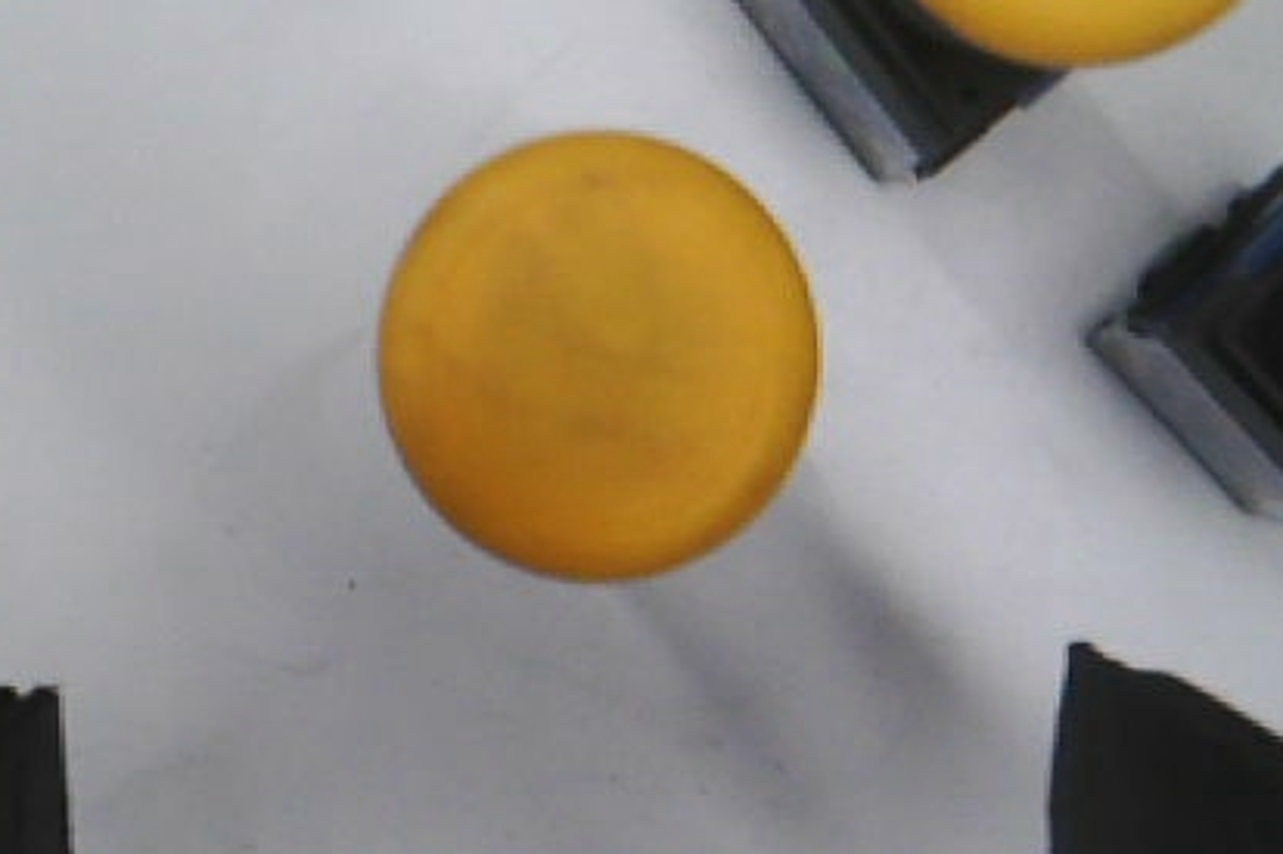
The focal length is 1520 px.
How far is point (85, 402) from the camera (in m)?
0.204
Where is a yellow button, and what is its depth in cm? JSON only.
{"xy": [601, 327], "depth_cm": 12.9}
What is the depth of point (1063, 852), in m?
0.114
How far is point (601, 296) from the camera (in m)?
0.129
